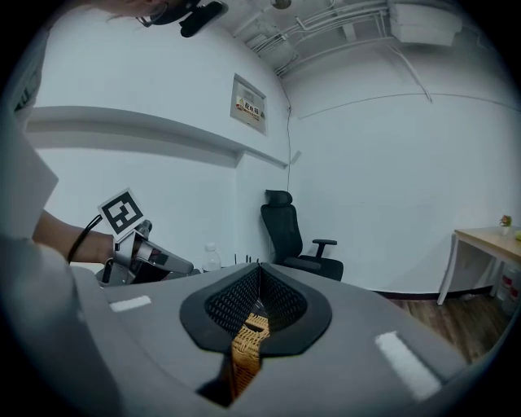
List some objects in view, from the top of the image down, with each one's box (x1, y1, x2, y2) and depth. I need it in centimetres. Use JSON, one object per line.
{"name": "black office chair", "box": [260, 190, 344, 281], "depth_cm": 110.0}
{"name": "clear plastic bottle", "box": [203, 243, 221, 272], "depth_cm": 32.4}

